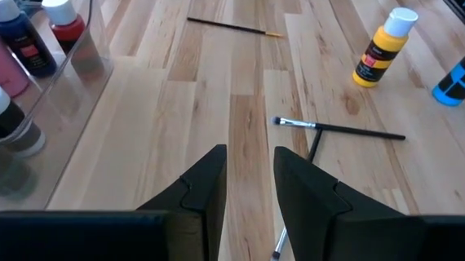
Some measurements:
Query: If the two vertical halves of the frame changed places, would the blue bottle seen at [14, 28] be found to the left of the centre line?
Result: no
Query: Should I tell a person facing the camera to turn to their left from the blue bottle seen at [14, 28] to find the white cap seen at [400, 21]?
Result: yes
Query: The small yellow bottle seen at [389, 39] would linger in the frame longest under a pan in which direction, right or left?
Result: right
Query: Compared with the spot now at the image centre, does the white cap seen at [400, 21] slip out of the picture later or earlier when the camera turns left?
Result: earlier
